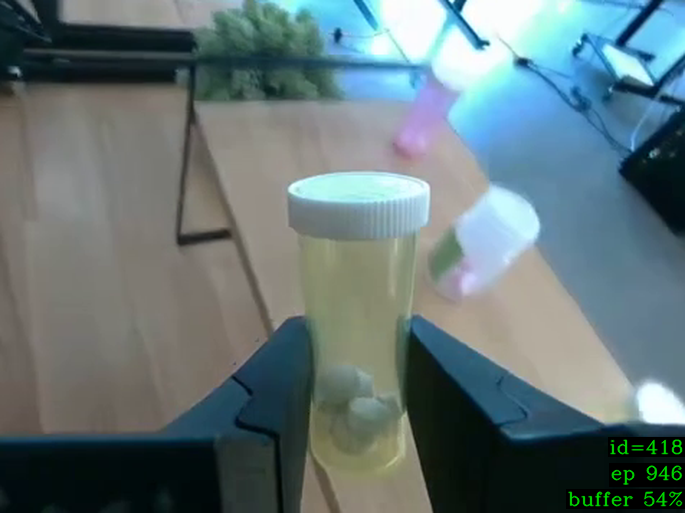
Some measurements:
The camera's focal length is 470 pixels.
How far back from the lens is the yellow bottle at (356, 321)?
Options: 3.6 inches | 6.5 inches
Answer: 3.6 inches
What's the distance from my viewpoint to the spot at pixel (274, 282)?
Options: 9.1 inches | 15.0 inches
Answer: 9.1 inches
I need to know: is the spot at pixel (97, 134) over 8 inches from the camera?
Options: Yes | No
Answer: Yes
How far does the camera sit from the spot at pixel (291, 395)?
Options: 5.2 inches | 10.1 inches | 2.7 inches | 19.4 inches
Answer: 2.7 inches
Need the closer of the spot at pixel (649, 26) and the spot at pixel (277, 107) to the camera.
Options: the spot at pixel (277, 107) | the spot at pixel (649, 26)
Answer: the spot at pixel (277, 107)
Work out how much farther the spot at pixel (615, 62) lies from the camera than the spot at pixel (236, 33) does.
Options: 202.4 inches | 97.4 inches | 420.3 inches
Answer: 97.4 inches
